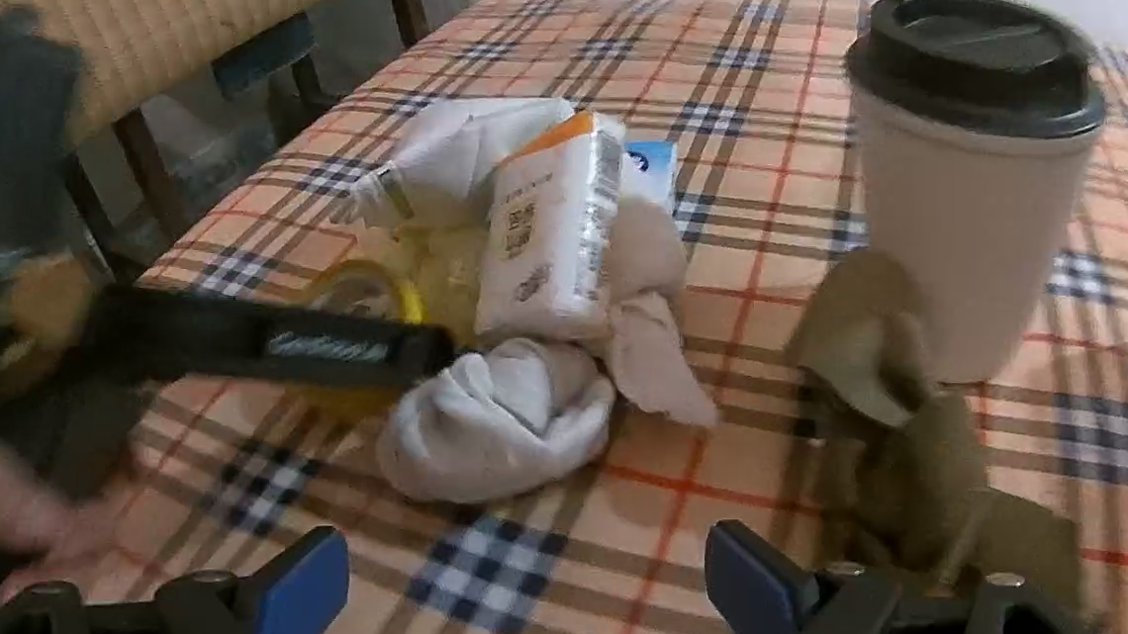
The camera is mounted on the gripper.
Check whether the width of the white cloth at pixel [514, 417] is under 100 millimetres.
Yes.
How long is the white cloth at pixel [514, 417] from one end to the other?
79 millimetres.
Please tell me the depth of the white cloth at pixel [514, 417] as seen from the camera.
225 millimetres.
